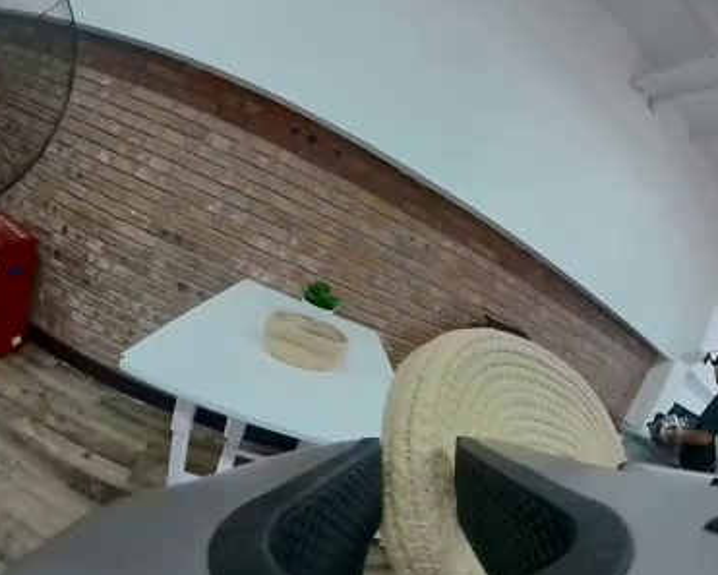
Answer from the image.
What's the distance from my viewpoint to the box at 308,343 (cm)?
69 cm
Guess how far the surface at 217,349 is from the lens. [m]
0.62 m
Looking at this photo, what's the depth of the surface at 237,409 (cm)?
46 cm
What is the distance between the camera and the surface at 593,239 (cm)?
126 cm
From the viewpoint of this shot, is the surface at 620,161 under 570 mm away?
No
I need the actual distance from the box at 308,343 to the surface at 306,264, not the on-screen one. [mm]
604 mm
